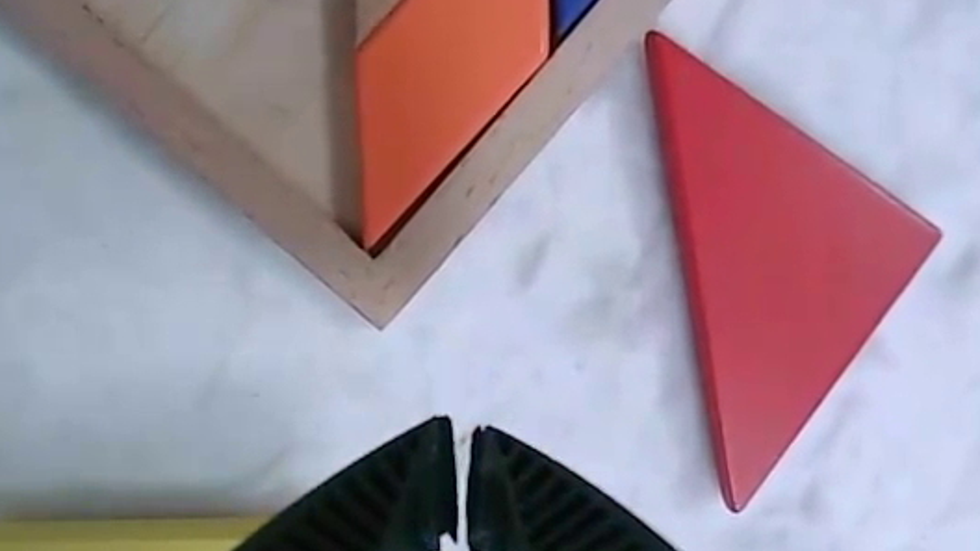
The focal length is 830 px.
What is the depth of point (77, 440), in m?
0.17
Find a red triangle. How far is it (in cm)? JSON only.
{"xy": [799, 253], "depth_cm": 16.4}
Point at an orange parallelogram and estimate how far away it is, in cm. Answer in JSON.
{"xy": [455, 49], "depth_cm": 15.0}
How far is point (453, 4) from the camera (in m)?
0.15
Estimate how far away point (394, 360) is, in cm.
17.1
